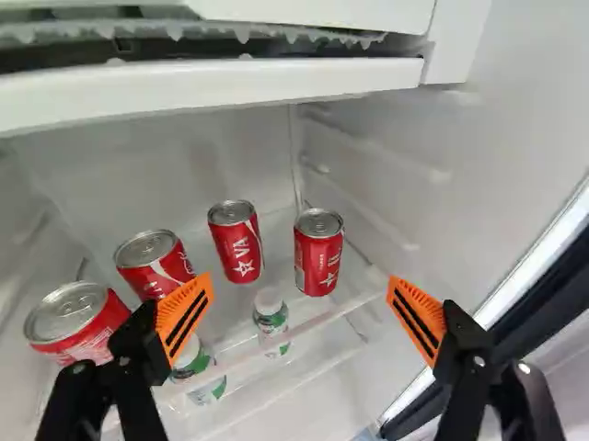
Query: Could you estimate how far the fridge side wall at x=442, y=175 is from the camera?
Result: 19.5 cm
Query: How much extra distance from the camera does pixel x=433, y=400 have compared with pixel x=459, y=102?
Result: 14.0 cm
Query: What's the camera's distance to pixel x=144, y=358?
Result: 10.4 cm
